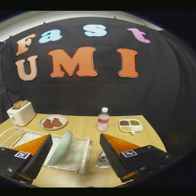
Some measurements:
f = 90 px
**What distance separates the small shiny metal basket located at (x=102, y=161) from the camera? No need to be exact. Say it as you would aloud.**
Thirty centimetres

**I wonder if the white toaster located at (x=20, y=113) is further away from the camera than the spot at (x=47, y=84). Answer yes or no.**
No

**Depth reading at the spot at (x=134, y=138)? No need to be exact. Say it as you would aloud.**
Forty-eight centimetres

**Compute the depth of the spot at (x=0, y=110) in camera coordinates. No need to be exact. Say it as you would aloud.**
Sixty centimetres

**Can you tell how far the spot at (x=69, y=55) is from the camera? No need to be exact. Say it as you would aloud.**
Fifty-eight centimetres

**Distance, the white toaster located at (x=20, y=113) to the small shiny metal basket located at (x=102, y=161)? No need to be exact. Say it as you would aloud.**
Fifty-seven centimetres

